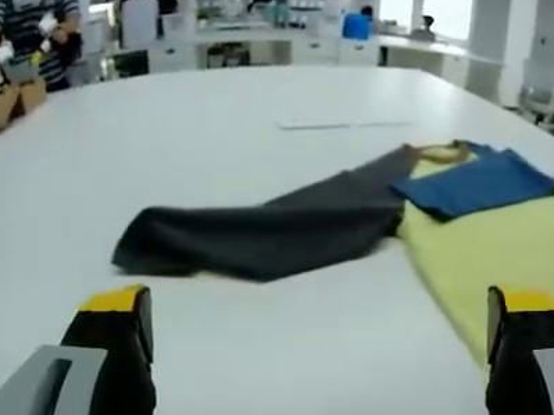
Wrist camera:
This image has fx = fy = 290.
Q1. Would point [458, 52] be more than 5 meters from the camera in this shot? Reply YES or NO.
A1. NO

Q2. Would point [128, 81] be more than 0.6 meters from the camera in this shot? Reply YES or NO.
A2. YES

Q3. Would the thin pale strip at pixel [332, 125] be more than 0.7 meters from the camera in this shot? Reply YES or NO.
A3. NO

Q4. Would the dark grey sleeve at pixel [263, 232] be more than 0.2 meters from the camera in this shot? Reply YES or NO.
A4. YES

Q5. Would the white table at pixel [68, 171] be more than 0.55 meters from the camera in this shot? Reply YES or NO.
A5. NO

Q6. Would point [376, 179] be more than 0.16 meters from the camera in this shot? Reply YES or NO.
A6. YES

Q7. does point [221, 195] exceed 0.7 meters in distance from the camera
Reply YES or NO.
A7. NO

